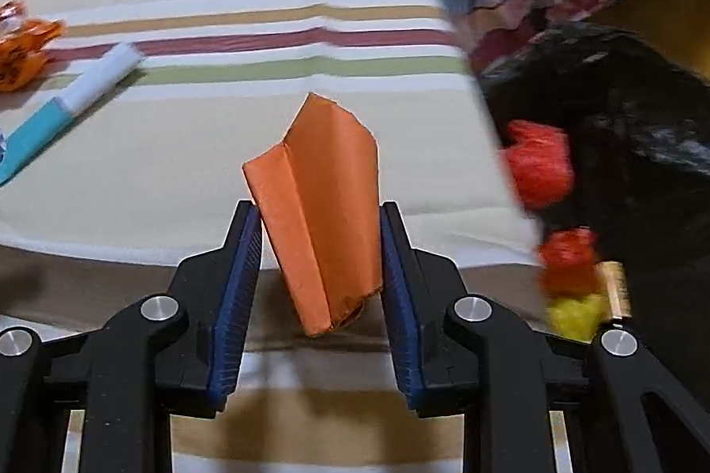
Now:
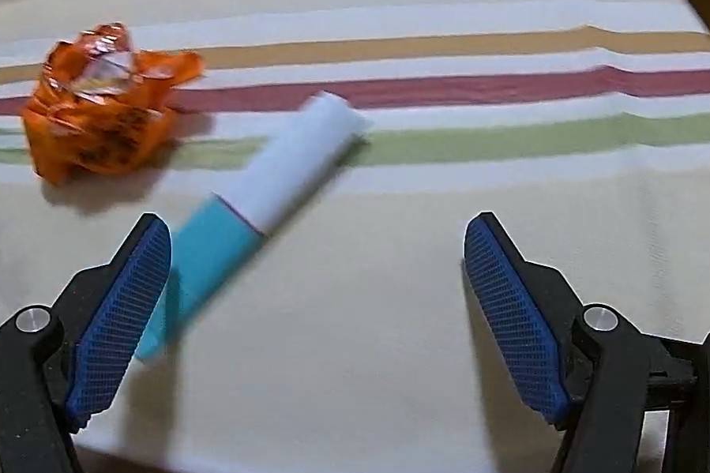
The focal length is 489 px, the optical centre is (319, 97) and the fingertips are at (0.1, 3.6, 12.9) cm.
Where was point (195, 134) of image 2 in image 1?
[59, 71]
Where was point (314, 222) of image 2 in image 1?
[102, 114]
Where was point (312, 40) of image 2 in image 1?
[143, 18]
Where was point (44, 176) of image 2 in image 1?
out of view
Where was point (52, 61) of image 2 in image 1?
out of view
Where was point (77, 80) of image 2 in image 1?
out of view
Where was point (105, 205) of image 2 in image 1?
[0, 110]
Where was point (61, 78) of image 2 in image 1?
out of view
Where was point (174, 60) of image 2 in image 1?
[47, 24]
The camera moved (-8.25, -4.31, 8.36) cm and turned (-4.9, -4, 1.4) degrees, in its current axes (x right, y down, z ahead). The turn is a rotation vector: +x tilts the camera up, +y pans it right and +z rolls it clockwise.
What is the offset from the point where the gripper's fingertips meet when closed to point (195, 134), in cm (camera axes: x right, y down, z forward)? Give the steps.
In image 1: (59, 71)
Lens distortion: too large to triangulate
Depth by eye ≈ 15.8 cm
Right of the camera = (x - centre x) * depth / focal length = (195 - 319) * 15.8 / 489 = -4.0 cm
Down from the camera = (y - centre y) * depth / focal length = (134 - 97) * 15.8 / 489 = 1.2 cm
Offset = (right, down, depth) - fingertips = (-4.0, 1.2, 15.8) - (0.1, 3.6, 12.9) = (-4.1, -2.4, 2.9) cm
Between the fingers? no
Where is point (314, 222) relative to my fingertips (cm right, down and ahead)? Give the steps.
In image 1: (102, 114)
Lens distortion: too large to triangulate
Depth by eye ≈ 13.2 cm
Right of the camera = (x - centre x) * depth / focal length = (314 - 319) * 13.2 / 489 = -0.1 cm
Down from the camera = (y - centre y) * depth / focal length = (222 - 97) * 13.2 / 489 = 3.4 cm
Offset = (right, down, depth) - fingertips = (-0.1, 3.4, 13.2) - (0.1, 3.6, 12.9) = (-0.2, -0.2, 0.3) cm
Between the fingers? yes
